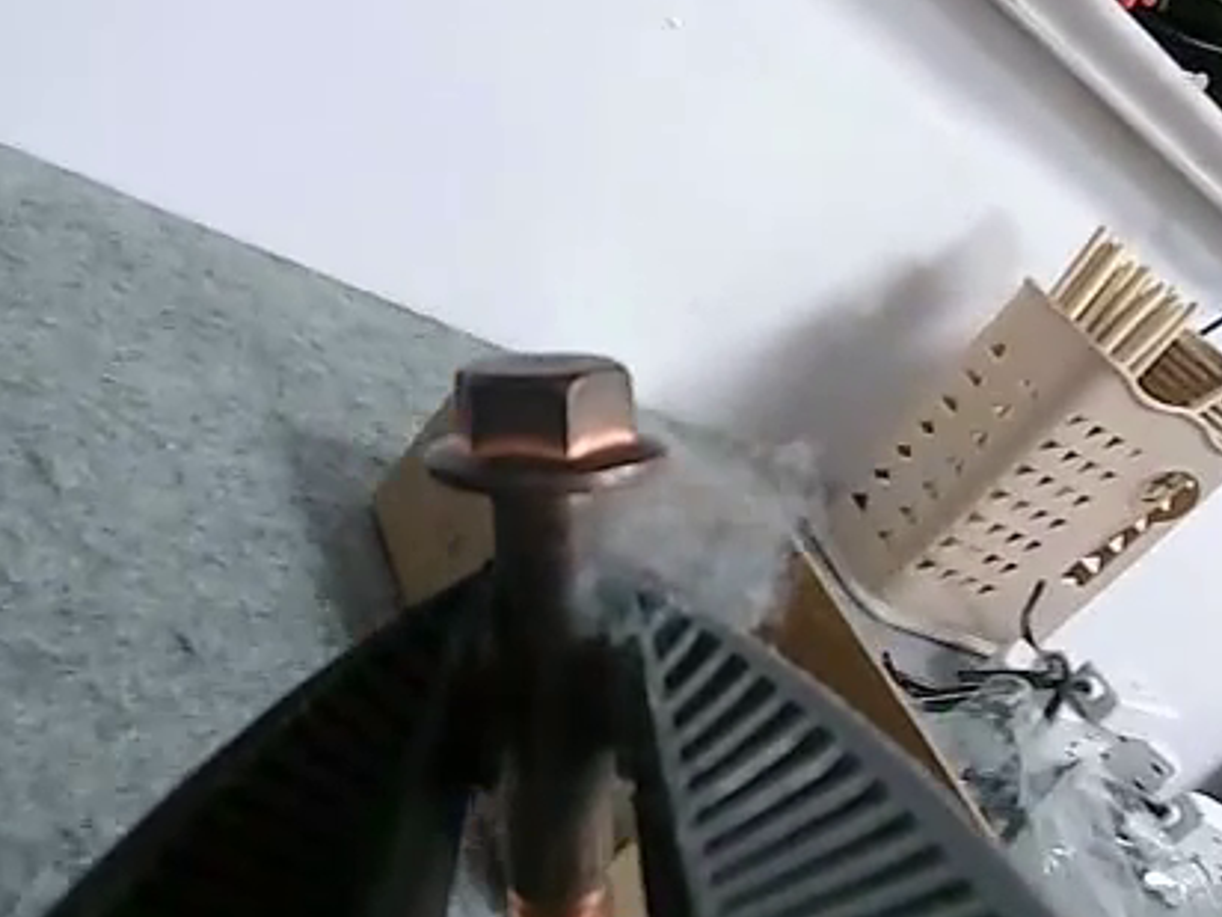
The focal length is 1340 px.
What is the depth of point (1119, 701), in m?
0.566
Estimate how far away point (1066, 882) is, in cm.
47.7
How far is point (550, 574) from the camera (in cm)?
11.6
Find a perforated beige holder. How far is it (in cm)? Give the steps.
Position in the image: (1087, 422)
Edge pixels: (893, 616), (1189, 320)
Size in pixels = √((1189 - 893)² + (616 - 320)²) = 419 px
True size ≈ 18.1 cm
Distance from the camera = focal length × true size / size in pixels = 1340 × 18.1 / 419 = 57.9 cm
